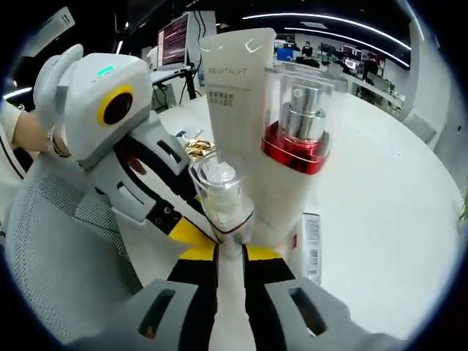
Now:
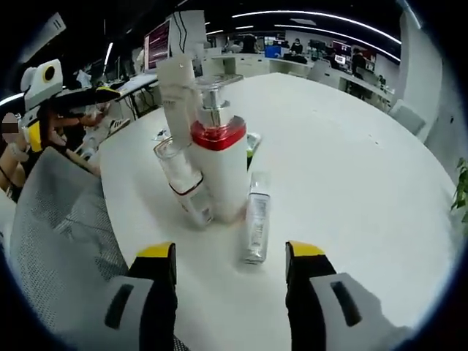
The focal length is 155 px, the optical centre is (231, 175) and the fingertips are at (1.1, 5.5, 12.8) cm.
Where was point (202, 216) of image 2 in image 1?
[241, 249]
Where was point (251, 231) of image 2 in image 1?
[305, 257]
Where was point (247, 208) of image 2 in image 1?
[298, 231]
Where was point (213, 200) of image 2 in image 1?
[260, 222]
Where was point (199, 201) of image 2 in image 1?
[242, 234]
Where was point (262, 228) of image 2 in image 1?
[316, 253]
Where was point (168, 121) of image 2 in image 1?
[214, 121]
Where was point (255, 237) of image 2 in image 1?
[310, 264]
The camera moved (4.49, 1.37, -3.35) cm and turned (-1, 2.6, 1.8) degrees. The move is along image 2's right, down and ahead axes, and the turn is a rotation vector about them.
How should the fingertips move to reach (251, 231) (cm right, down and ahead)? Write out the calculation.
Match in image 1: (305, 257)
Lens distortion: too large to triangulate
Depth by eye ≈ 15.3 cm
Right of the camera ≈ 2.0 cm
Down from the camera ≈ 5.8 cm
From the fingertips = (right, down, depth) − fingertips = (2.0, 5.8, 15.3) − (1.1, 5.5, 12.8) = (0.9, 0.3, 2.5) cm
Would closing now pinch that exact spot? no
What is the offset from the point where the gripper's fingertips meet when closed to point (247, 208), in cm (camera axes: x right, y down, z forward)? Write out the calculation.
Match in image 1: (298, 231)
Lens distortion: too large to triangulate
Depth by eye ≈ 17.8 cm
Right of the camera = (x − centre x) × depth / focal length = (247 − 231) × 17.8 / 155 = 1.8 cm
Down from the camera = (y − centre y) × depth / focal length = (208 − 175) × 17.8 / 155 = 3.8 cm
From the fingertips = (right, down, depth) − fingertips = (1.8, 3.8, 17.8) − (1.1, 5.5, 12.8) = (0.7, -1.7, 5.0) cm
Would closing now pinch that exact spot? no
